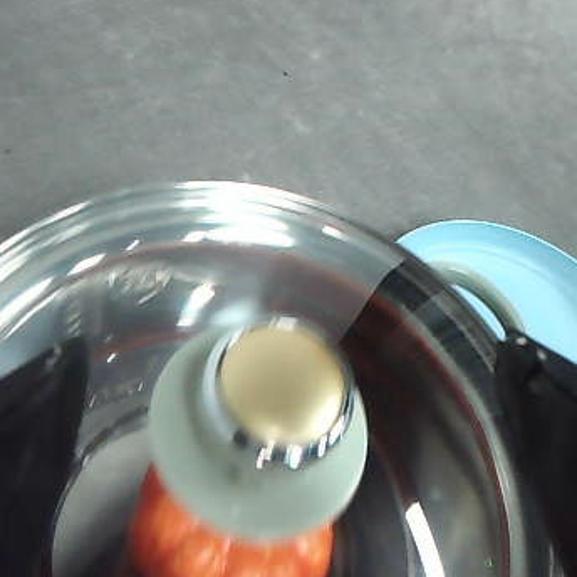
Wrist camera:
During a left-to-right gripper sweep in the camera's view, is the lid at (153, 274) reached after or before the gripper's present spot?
before
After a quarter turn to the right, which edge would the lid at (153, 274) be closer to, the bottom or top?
top
